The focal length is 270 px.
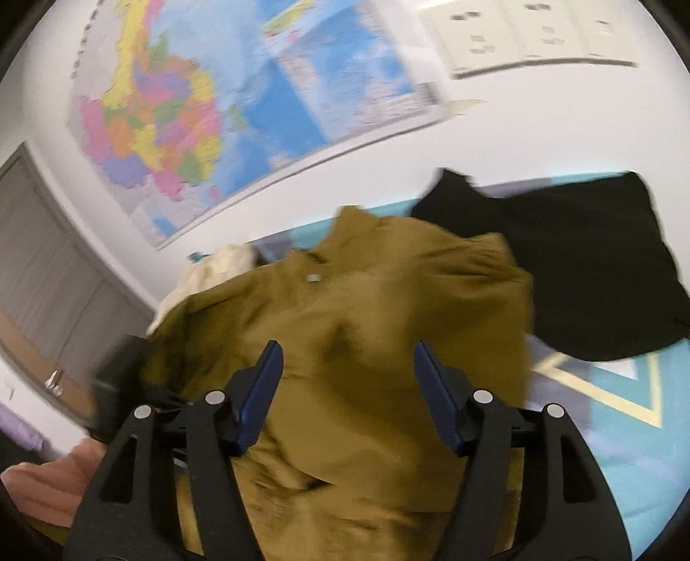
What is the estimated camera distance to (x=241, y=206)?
1.444ft

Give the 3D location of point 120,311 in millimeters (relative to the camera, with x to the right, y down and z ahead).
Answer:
(-1295, 187, 1106)

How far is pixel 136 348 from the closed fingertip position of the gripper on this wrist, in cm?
20.6

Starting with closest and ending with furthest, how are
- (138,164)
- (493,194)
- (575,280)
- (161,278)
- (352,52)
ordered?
(575,280), (352,52), (493,194), (138,164), (161,278)

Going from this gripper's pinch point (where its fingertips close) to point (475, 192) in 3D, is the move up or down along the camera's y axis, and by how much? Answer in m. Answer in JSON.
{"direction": "up", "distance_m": 0.132}

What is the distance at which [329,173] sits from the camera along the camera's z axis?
0.34 m

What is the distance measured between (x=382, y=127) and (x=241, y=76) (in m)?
0.19

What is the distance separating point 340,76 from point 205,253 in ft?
1.80

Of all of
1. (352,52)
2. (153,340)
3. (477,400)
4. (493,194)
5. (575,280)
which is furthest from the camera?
(153,340)

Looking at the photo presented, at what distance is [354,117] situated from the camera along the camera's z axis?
26.5cm

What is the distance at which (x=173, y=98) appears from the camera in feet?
0.93

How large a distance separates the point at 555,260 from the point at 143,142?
0.67 meters

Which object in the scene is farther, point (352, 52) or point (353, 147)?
point (353, 147)

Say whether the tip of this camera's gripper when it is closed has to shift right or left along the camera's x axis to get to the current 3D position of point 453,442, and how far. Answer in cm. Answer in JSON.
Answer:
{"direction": "right", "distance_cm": 2.9}

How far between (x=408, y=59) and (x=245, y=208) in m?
0.36

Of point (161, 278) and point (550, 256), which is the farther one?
point (161, 278)

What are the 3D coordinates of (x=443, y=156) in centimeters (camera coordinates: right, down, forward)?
(10.8, -13.7, 26.6)

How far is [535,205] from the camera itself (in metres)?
0.22

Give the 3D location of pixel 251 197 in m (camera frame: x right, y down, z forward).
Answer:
(-0.163, -0.136, 0.416)

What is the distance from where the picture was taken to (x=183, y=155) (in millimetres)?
378

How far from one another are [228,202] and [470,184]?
0.40m

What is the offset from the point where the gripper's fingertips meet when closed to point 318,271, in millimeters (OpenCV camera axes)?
(-41, -46, 232)

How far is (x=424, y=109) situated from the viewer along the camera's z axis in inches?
9.14

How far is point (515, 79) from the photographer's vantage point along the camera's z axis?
166 mm

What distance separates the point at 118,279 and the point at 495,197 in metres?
1.72

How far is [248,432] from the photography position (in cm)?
6.5
